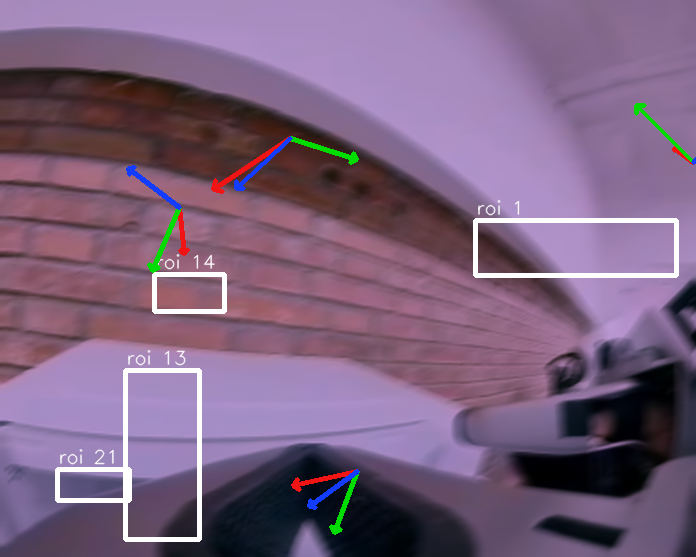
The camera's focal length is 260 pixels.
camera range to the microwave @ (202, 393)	18 cm
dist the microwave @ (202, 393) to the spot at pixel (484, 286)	93 cm
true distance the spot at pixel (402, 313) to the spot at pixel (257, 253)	38 cm
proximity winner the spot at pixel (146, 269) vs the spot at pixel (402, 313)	the spot at pixel (146, 269)
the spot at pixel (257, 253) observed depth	44 cm
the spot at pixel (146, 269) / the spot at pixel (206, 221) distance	12 cm
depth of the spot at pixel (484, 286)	88 cm
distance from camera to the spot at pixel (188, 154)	38 cm
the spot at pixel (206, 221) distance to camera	39 cm
